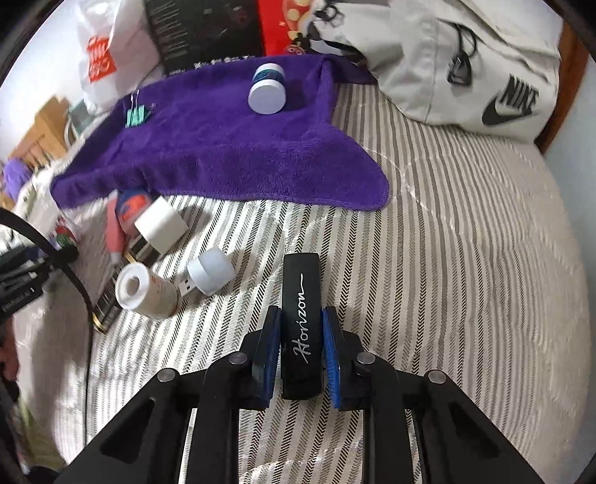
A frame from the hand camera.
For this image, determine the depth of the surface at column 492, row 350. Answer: roughly 100mm
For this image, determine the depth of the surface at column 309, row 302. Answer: roughly 115mm
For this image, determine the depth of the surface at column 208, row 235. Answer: roughly 155mm
